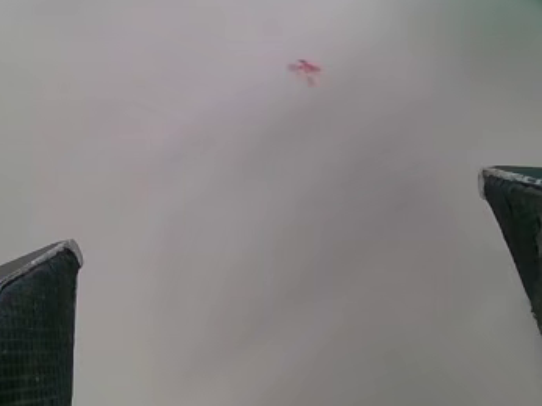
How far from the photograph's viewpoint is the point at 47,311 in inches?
3.36

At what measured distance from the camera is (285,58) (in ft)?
0.76

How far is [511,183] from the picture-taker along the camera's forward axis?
3.65 inches

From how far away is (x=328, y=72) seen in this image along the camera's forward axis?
0.23m

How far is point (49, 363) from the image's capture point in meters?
0.08
